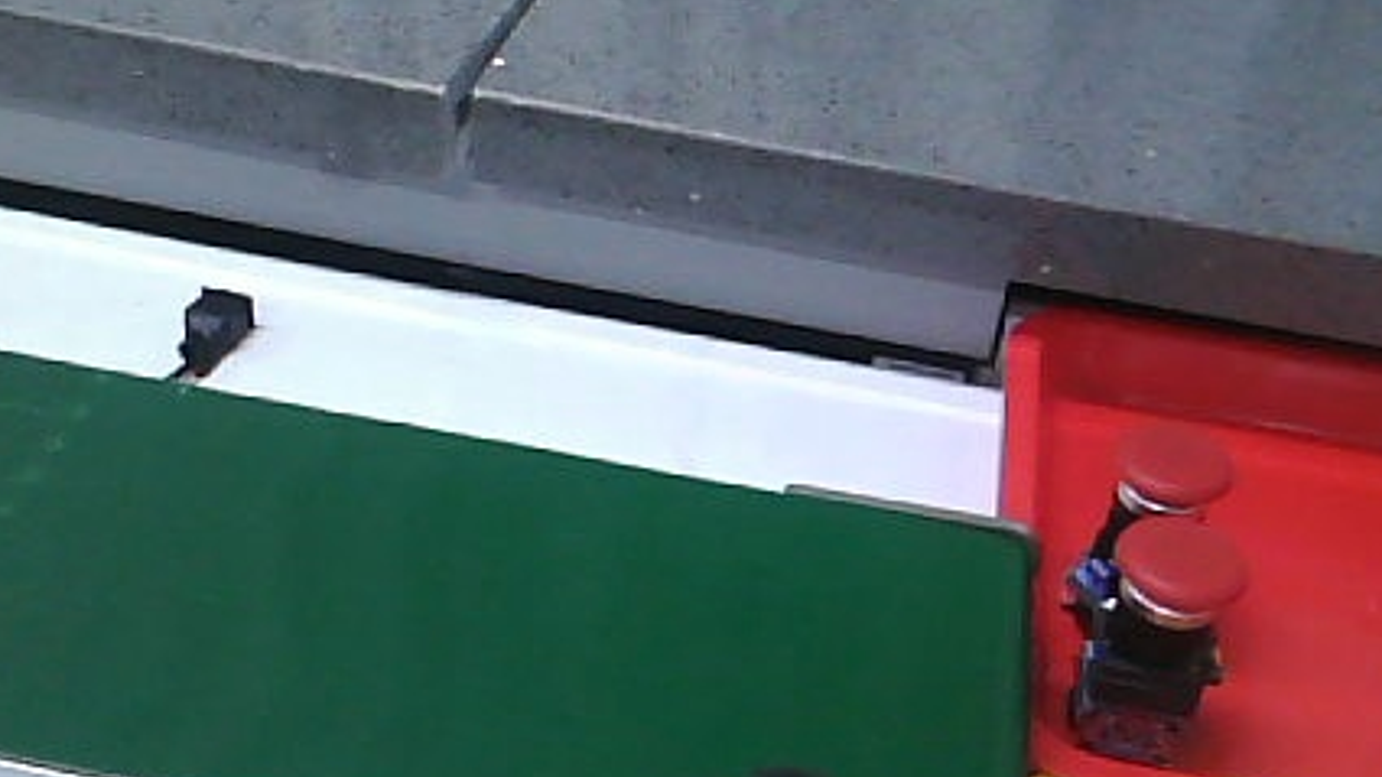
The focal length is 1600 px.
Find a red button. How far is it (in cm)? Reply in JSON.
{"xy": [1178, 466], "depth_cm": 50.6}
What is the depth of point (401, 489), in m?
0.469
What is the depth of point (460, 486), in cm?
47.3
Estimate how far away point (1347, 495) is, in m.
0.628
